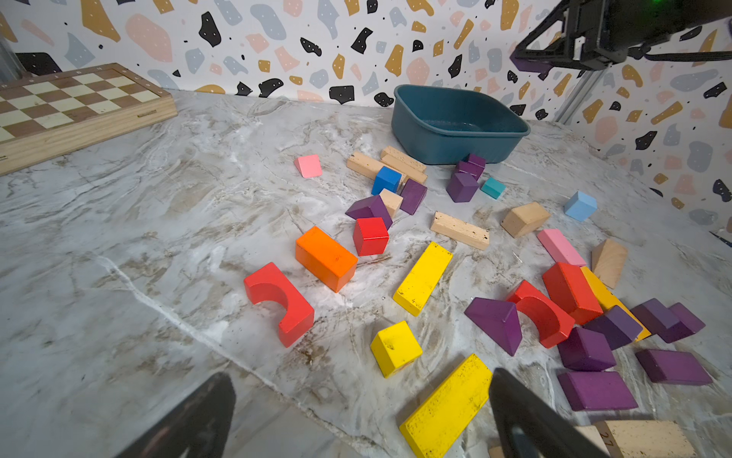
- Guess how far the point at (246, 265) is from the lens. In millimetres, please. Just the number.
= 246
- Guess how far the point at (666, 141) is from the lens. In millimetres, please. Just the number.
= 582
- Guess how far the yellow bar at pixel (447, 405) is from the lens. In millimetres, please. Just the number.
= 193
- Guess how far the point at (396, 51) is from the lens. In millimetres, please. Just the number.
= 533
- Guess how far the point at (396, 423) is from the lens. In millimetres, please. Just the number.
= 192
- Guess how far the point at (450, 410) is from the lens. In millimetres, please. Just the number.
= 192
